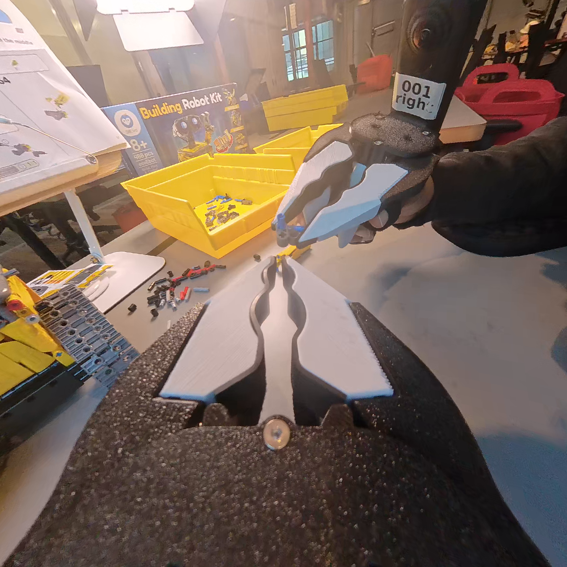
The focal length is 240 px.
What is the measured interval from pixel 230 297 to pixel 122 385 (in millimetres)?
47

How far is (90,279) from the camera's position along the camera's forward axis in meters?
0.380

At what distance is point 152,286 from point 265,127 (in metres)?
0.897

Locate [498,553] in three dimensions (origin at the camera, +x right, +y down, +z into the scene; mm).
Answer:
(34, 43, 38)

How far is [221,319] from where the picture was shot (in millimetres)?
89

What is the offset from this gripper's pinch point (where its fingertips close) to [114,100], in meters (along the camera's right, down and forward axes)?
(-0.341, -0.354, 0.327)

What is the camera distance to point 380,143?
0.190 m

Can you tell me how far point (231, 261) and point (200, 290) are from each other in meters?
0.073

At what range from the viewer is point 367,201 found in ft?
0.531

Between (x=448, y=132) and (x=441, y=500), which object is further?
(x=448, y=132)

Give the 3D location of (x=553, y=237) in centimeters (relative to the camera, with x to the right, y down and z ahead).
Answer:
(30.4, -5.1, 26.8)

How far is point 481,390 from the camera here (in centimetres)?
17.5

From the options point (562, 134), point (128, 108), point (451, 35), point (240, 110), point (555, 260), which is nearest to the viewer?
point (451, 35)

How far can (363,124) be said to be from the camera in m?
0.205

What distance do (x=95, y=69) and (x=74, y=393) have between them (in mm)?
590

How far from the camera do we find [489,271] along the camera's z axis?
263 millimetres

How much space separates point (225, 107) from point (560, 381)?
75.2 cm

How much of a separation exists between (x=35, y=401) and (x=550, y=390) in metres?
0.398

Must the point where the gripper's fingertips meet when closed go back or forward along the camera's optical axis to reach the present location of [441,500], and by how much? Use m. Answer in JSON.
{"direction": "back", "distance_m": 0.110}

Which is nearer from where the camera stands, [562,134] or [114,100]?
[562,134]

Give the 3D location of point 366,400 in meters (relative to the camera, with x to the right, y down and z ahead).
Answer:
(0.022, 0.031, 0.063)

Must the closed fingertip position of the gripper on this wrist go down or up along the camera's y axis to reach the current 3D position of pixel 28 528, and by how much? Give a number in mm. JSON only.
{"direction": "down", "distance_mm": 177}

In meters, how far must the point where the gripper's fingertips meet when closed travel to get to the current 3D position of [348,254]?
0.207

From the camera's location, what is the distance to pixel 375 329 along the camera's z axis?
0.279 ft

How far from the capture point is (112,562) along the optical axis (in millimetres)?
37

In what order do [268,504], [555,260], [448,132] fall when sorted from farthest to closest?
[448,132] > [555,260] > [268,504]
